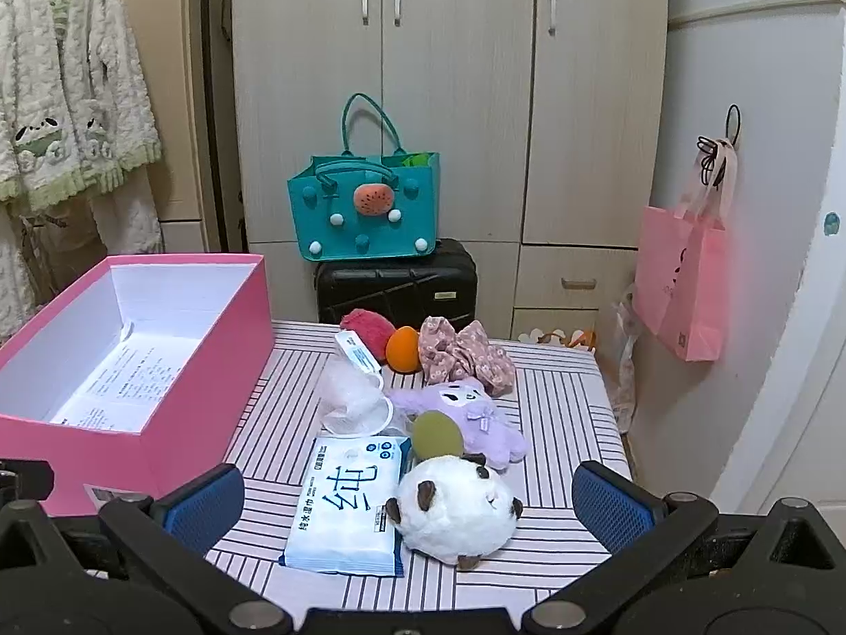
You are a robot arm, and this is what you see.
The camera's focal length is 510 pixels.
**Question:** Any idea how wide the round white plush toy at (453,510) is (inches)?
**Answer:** 2.9in

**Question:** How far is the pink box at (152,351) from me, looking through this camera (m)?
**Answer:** 0.534m

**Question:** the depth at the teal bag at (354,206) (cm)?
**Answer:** 99.8cm

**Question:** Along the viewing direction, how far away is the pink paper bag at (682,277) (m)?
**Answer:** 0.879m

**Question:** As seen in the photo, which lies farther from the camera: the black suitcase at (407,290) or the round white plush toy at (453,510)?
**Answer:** the black suitcase

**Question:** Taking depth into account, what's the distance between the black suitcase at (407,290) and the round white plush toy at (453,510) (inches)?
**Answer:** 31.2in

